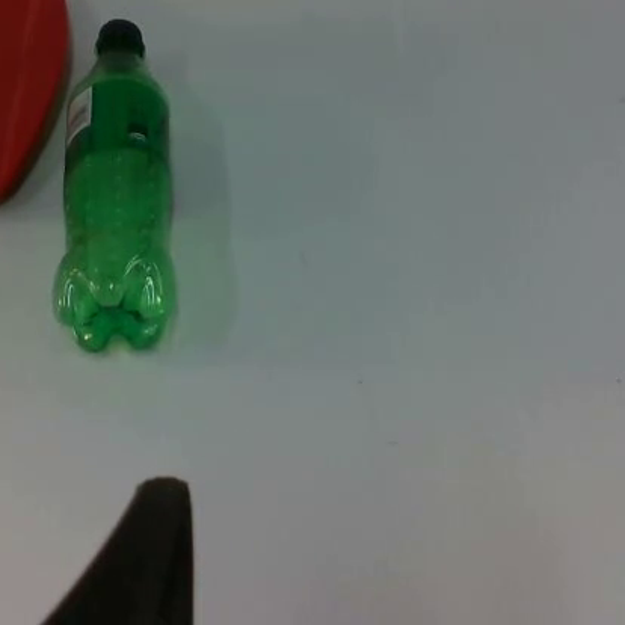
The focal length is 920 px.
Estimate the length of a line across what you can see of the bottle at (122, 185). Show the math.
Actual span ~ 5.8 cm
Endpoints: (64, 185), (171, 185)
Span in pixels = 171 - 64 = 107 px
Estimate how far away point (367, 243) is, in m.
0.523
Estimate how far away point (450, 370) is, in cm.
46.6
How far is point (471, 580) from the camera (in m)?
0.397
